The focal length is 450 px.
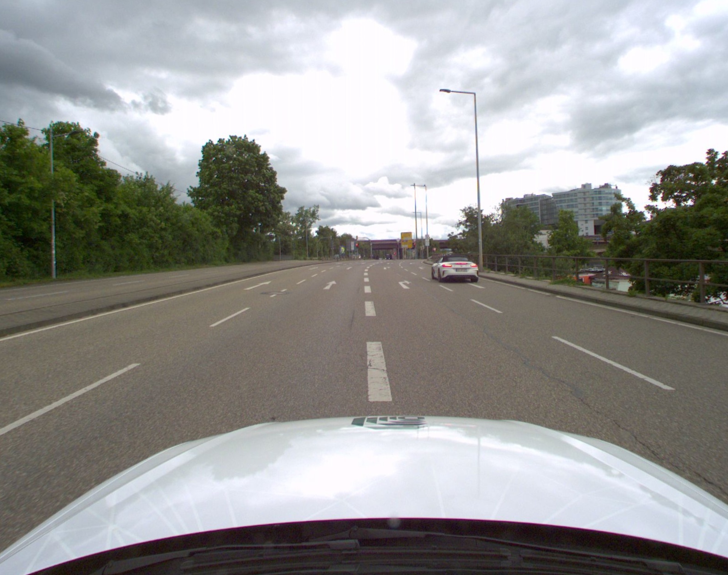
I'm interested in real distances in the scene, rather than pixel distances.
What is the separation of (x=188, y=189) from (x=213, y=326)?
5358cm

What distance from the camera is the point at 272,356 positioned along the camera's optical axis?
21.8 ft

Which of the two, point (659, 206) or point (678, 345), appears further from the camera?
point (659, 206)

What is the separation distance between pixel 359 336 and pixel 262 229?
6558cm

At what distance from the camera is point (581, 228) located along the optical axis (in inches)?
2671

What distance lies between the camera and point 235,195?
54.0 meters

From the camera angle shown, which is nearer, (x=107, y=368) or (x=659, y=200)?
(x=107, y=368)

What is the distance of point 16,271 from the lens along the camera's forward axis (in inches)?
884

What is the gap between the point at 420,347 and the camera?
7.05 m

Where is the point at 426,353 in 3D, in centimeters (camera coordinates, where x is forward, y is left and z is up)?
(672, -94, -95)

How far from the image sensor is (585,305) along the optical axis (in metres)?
12.0

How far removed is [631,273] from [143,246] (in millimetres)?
32042

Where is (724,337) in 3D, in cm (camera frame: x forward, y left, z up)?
(746, -614, -83)

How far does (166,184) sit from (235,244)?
55.1 feet

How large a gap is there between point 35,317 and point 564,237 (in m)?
68.3

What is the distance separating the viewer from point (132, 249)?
108ft

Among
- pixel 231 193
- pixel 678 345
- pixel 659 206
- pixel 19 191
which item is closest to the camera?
pixel 678 345

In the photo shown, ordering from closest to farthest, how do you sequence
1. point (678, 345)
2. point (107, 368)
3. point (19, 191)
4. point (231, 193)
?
point (107, 368), point (678, 345), point (19, 191), point (231, 193)

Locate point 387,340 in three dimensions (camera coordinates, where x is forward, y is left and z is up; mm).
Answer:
(7652, -413, -871)

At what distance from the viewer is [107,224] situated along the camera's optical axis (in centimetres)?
2915

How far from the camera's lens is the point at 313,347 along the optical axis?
726 centimetres

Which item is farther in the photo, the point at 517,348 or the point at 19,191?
the point at 19,191

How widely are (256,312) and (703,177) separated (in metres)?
14.0
